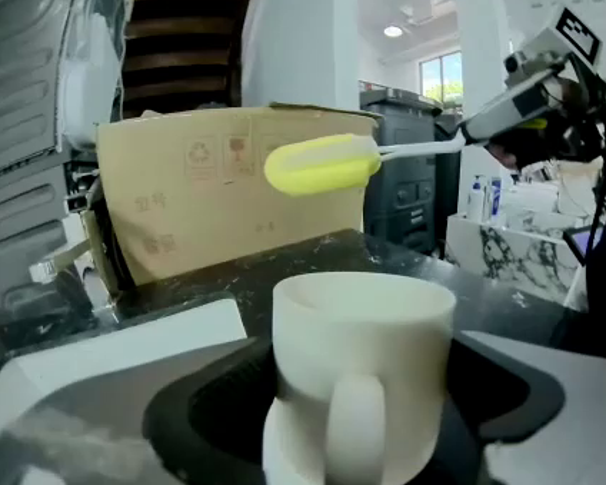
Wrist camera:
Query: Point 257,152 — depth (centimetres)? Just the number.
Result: 35.6
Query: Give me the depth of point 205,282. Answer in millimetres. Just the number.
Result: 354
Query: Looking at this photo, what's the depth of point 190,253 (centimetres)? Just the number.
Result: 39.3
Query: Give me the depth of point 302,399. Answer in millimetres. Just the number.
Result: 89
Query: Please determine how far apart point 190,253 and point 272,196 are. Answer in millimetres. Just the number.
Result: 182
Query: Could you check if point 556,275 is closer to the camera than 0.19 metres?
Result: no
